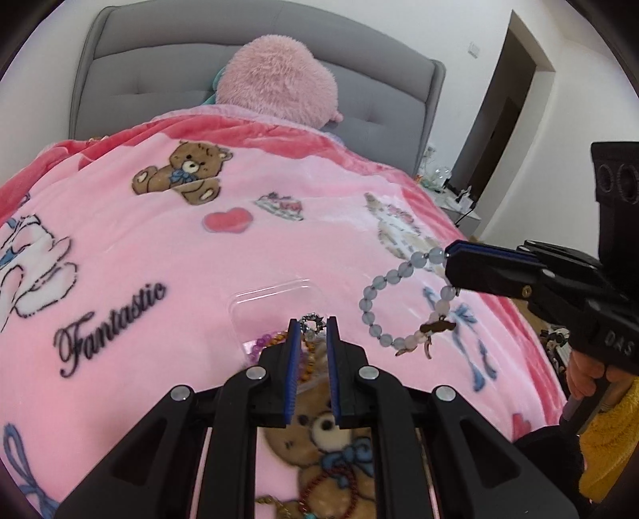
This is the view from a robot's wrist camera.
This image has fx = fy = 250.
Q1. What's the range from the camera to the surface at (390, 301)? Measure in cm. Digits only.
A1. 34.2

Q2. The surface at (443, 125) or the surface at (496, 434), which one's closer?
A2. surface at (496, 434)

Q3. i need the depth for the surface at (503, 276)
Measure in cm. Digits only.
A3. 8.1

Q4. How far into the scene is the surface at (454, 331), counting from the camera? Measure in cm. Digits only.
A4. 33.7

